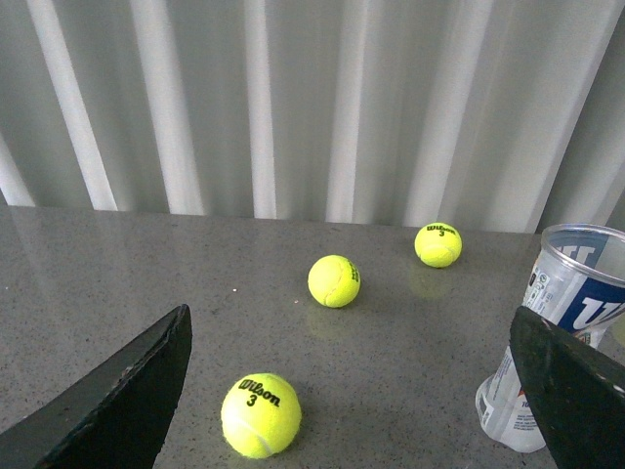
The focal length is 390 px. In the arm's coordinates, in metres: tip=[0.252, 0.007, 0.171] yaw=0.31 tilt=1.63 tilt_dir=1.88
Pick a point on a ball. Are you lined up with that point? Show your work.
Ball: pixel (261, 412)
Going straight down, the gripper lands: below the image
Error right in the image: about -0.043 m
Error up in the image: about 0.137 m
Image right, in the arm's axes = (cos(yaw), sin(yaw)) = (cos(0.31), sin(0.31)) = (0.952, 0.305)
Image up, in the arm's axes = (-sin(yaw), cos(yaw)) = (-0.305, 0.952)
Move = error right * image right + error up * image up = -0.043 * (0.952, 0.305) + 0.137 * (-0.305, 0.952) = (-0.083, 0.117) m
Target = tip + move = (0.252, 0.007) + (-0.083, 0.117) = (0.169, 0.124) m
Length of the move = sqrt((-0.083)^2 + 0.117^2) = 0.143 m
Lined up (within 0.02 m)? 0.143 >= 0.02, so no
